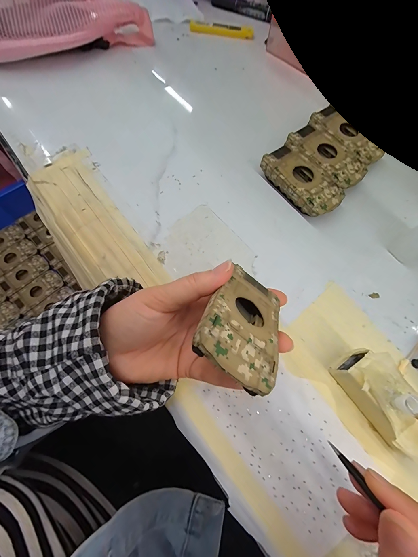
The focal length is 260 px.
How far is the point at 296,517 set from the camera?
0.641 ft

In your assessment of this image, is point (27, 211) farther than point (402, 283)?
Yes

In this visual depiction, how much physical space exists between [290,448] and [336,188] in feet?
0.877

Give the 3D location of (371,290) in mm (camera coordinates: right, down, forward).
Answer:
(172, 12, 269)

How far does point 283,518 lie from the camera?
195 mm

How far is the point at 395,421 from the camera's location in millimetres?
195

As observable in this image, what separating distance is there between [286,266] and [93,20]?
0.440 m

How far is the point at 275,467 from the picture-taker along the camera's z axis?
0.207 metres

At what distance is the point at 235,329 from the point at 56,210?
9.94 inches

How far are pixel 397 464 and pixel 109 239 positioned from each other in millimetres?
331

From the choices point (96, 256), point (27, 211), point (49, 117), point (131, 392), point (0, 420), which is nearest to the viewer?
point (131, 392)

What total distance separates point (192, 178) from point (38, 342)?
237mm

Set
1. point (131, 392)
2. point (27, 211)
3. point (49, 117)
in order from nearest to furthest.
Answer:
point (131, 392) → point (49, 117) → point (27, 211)

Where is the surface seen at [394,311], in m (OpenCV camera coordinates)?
(0.190, 0.034, 0.262)

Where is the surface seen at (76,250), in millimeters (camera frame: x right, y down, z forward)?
(-140, -30, 271)

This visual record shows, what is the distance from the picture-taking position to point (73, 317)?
0.575ft

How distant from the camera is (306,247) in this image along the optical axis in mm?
287

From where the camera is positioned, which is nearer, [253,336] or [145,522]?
[253,336]

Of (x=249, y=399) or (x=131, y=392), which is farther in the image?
(x=249, y=399)

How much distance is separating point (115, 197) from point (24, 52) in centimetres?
25.4

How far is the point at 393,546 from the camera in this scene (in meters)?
0.120

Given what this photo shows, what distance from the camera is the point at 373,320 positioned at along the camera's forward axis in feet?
0.849

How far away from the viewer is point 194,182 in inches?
12.24
